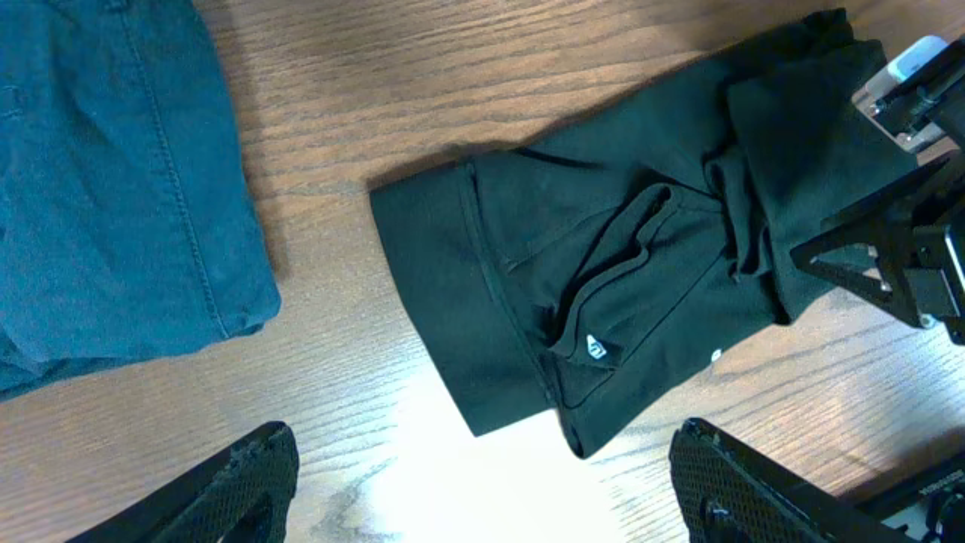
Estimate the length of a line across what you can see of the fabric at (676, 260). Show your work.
Real size ≈ 20.7 cm
Endpoints: (613, 106), (715, 356)
Size in the image = √((715 − 613)² + (356 − 106)²) = 270 px
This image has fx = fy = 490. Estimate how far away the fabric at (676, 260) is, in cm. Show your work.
Depth = focal length × real size / size in the image = 490 × 20.7 / 270 = 37.6 cm
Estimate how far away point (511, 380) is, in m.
0.36
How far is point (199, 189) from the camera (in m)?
0.26
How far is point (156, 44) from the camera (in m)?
0.26
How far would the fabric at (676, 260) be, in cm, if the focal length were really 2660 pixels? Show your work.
Depth = focal length × real size / size in the image = 2660 × 20.7 / 270 = 203.9 cm
